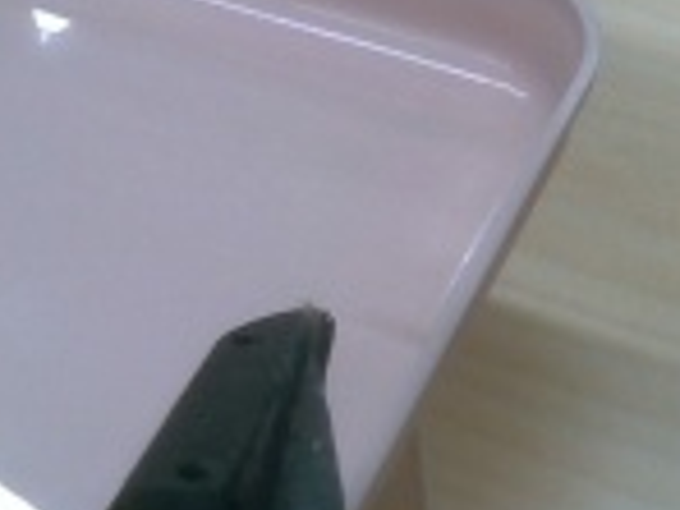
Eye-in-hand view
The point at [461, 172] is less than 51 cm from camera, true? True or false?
true

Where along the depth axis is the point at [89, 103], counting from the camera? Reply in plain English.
22.9 cm or so.

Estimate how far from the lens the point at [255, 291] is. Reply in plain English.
Around 20.2 cm.

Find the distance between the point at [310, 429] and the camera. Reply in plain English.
Maybe 8.4 cm.

